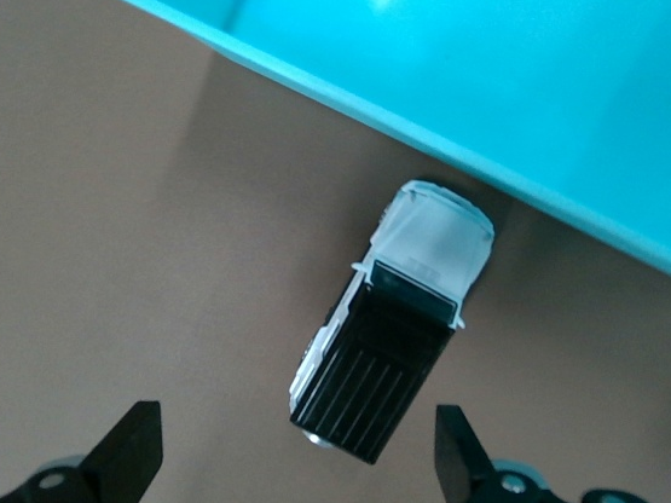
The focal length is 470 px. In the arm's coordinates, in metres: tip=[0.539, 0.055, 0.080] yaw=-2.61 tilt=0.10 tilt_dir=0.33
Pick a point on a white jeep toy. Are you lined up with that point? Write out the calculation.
White jeep toy: at (397, 325)
Going straight down, the gripper lands at: (316, 372)
Error right in the picture ≈ 0.035 m
Error up in the picture ≈ 0.021 m
Picture right, in the arm's axes = (cos(yaw), sin(yaw)) = (cos(-2.61), sin(-2.61)) = (-0.862, -0.507)
Picture up, in the arm's axes = (-sin(yaw), cos(yaw)) = (0.507, -0.862)
Move = error right × picture right + error up × picture up = 0.035 × (-0.862, -0.507) + 0.021 × (0.507, -0.862) = (-0.020, -0.036) m
Goal = tip + move = (0.539, 0.055) + (-0.020, -0.036) = (0.519, 0.019) m
Length of the move = √((-0.020)² + (-0.036)²) = 0.041 m
Lined up (within 0.02 m)? 0.041 ≥ 0.02, so no
